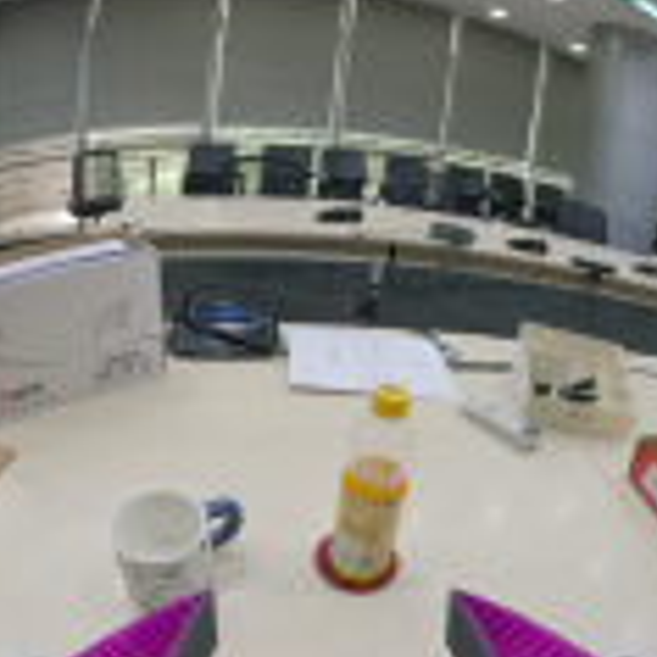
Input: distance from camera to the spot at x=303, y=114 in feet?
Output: 16.9 ft
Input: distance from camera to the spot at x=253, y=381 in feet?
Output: 2.7 ft
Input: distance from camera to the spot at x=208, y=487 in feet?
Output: 1.8 ft
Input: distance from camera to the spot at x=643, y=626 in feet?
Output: 1.3 ft
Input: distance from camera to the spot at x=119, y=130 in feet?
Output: 15.2 ft
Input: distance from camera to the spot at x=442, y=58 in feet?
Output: 17.2 ft
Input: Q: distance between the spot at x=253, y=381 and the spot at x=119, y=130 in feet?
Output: 16.2 ft
